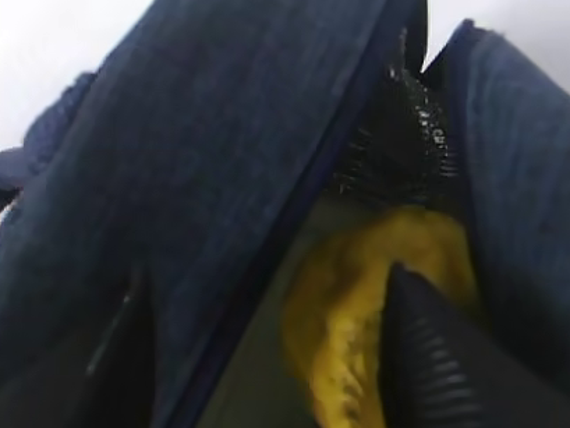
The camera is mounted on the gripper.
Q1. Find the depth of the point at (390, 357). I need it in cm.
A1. 11.3

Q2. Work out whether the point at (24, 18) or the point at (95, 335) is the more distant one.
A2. point at (24, 18)

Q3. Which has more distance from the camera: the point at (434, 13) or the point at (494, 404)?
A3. point at (434, 13)

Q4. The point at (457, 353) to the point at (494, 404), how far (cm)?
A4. 1.2

